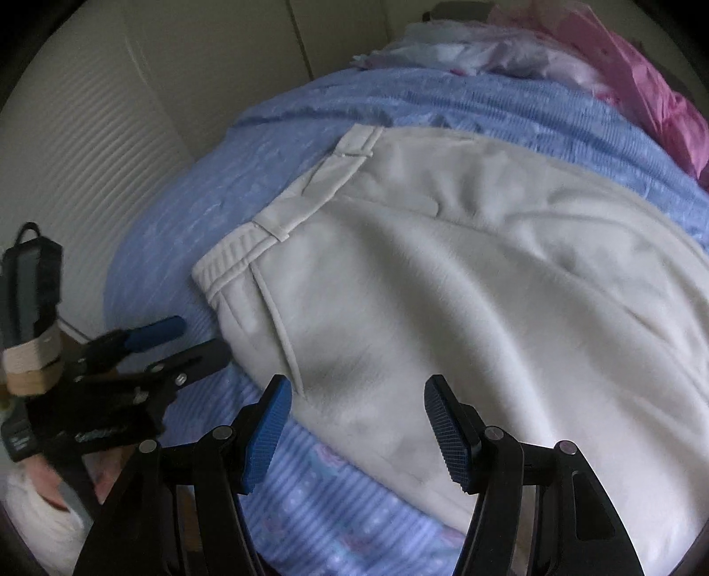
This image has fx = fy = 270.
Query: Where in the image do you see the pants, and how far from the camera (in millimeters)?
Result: x=465, y=266, 183 mm
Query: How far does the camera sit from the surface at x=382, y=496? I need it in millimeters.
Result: 136
